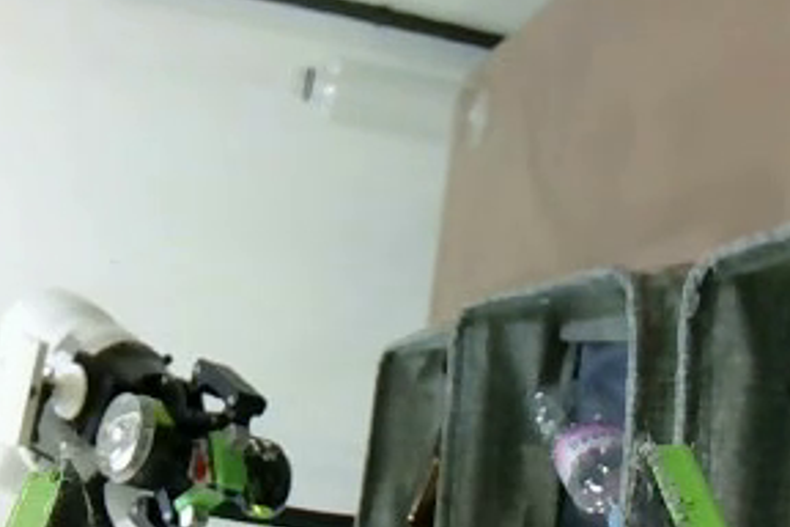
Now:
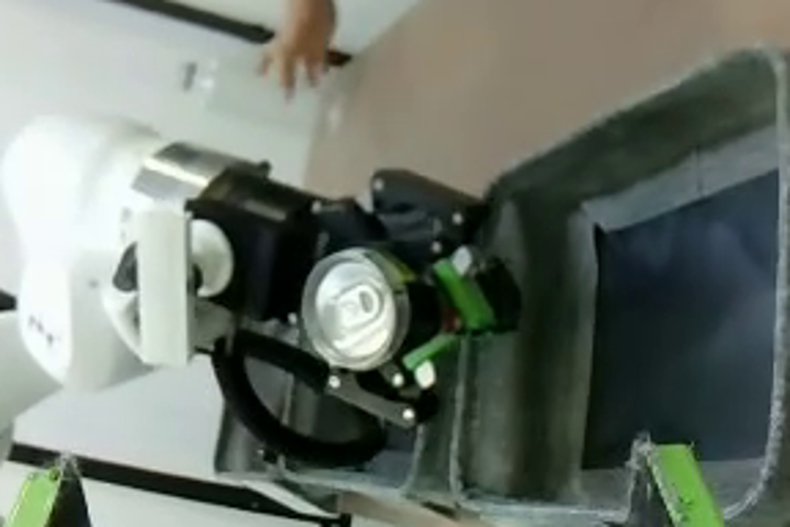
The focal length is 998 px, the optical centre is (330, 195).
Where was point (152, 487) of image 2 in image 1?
[293, 526]
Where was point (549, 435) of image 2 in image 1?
out of view
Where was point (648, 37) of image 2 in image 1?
out of view
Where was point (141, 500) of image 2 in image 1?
out of view
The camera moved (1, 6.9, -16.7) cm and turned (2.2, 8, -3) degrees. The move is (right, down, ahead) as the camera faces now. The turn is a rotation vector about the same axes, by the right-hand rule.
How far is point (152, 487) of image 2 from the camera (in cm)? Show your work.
Match in image 1: (293, 526)
Lens distortion: too large to triangulate
Depth by eye ≈ 160.8 cm
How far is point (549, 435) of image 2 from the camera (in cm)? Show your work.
Match in image 1: out of view, so can't triangulate
Depth by eye ≈ 62.9 cm
